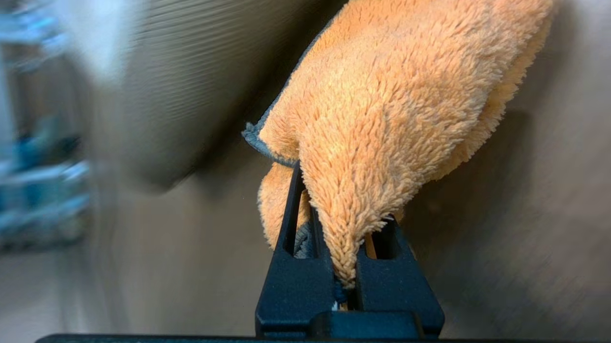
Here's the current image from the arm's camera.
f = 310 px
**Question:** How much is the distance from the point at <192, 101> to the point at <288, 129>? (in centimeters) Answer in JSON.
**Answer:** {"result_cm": 12.7}

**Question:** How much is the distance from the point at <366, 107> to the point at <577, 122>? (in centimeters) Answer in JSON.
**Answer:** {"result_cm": 9.3}

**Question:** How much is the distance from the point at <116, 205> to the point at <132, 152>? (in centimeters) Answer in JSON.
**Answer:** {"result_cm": 49.9}

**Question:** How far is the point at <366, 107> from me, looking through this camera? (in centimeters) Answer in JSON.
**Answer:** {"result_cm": 8.9}

